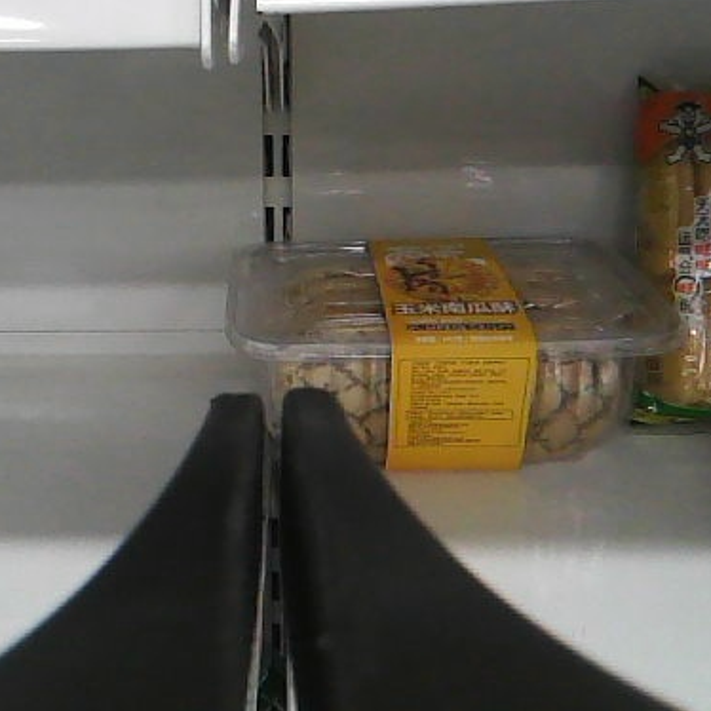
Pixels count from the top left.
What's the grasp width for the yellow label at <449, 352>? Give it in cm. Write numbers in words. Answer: Seven centimetres
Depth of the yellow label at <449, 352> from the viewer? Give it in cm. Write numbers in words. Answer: Forty-seven centimetres
